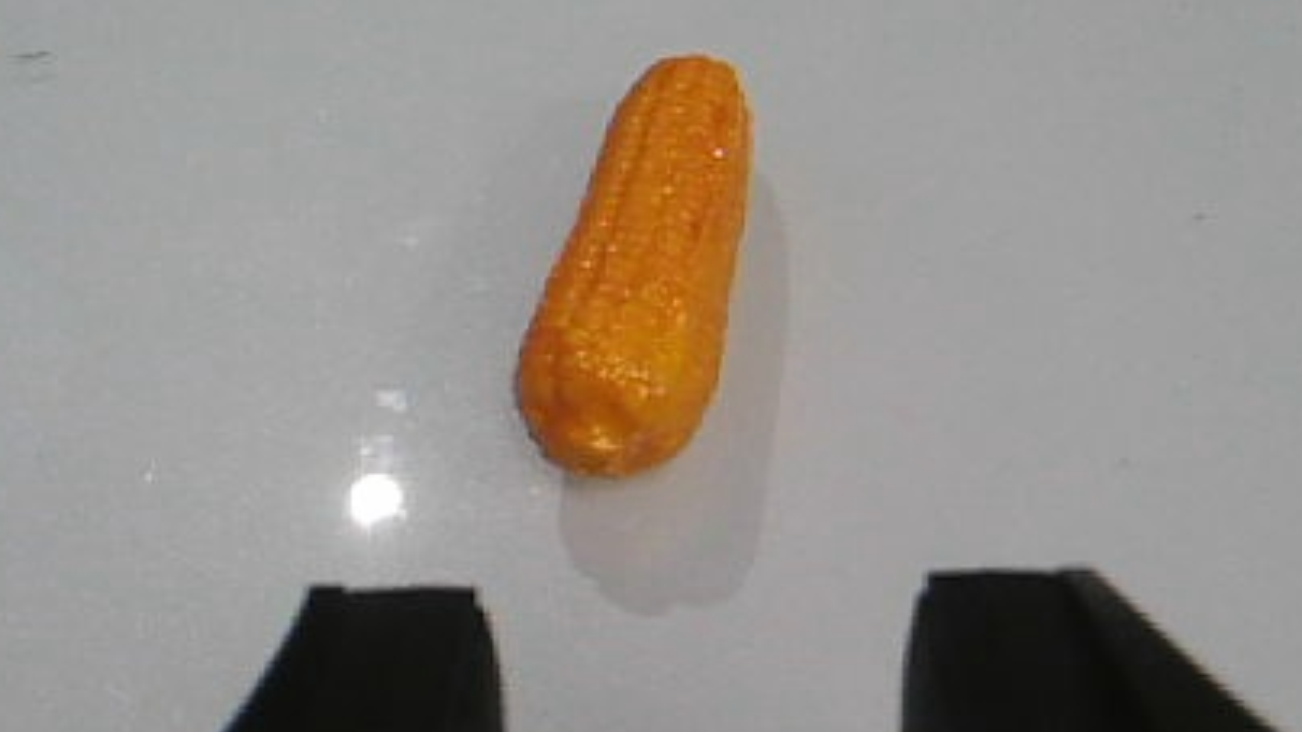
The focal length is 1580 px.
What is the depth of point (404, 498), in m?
0.388
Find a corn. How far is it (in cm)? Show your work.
Pixel: (623, 349)
Edges: (568, 236), (727, 298)
Size in the image = √((727 − 568)² + (298 − 236)²) = 171 px
True size ≈ 4.2 cm
Distance from the camera = focal length × true size ÷ size in the image = 1580 × 4.2 ÷ 171 = 38.8 cm
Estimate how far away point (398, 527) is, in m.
0.384
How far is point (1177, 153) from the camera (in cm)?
45.0
